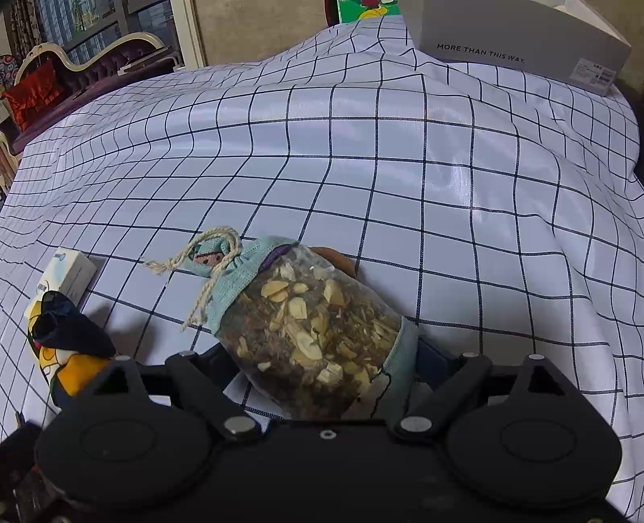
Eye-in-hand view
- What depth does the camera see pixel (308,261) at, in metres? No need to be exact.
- 0.12 metres
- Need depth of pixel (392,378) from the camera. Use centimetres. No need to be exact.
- 11 centimetres
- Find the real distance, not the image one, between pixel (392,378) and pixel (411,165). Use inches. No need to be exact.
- 7 inches
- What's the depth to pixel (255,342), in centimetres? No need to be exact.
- 10 centimetres
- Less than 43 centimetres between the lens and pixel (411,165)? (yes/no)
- Yes
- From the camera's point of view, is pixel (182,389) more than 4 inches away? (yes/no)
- No
